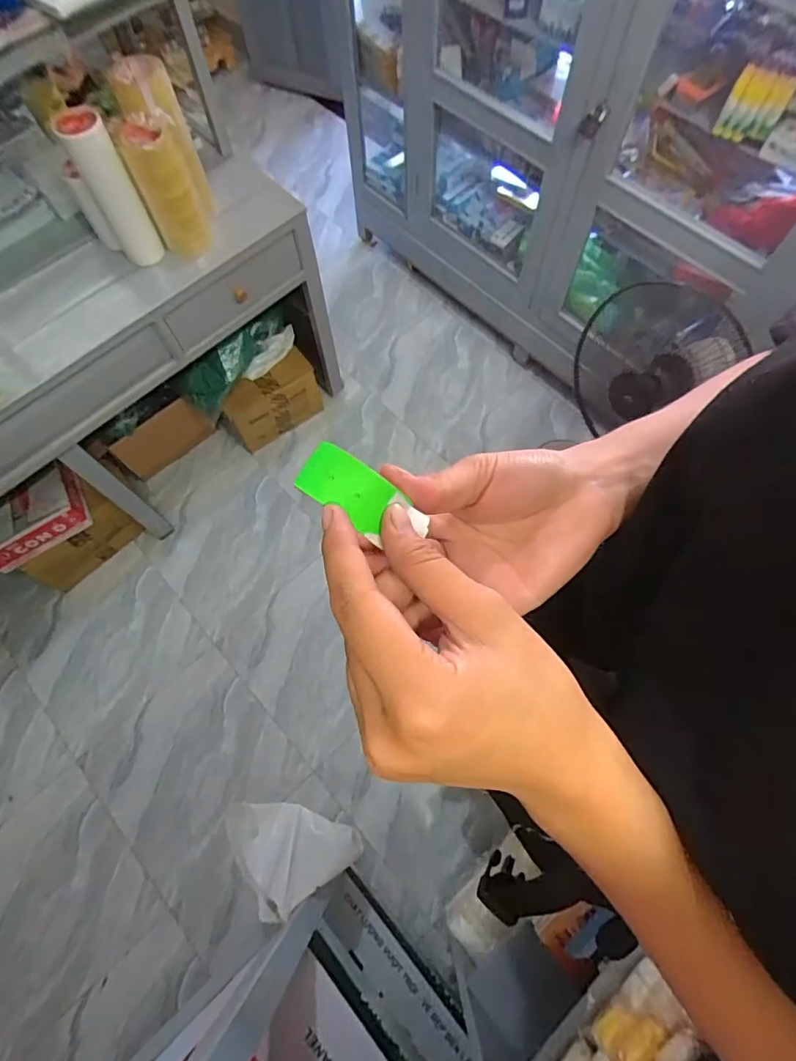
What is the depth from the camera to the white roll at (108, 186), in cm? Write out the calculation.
Edge pixels: (66, 108), (157, 263)
Physical size parallel to the image plane ~ 38.5 cm
Apparent size = sqrt((157 - 66)**2 + (263 - 108)**2) = 180 px
Focal length ~ 510 px
Distance from the camera = focal length * physical size / apparent size = 510 * 38.5 / 180 = 109.1 cm
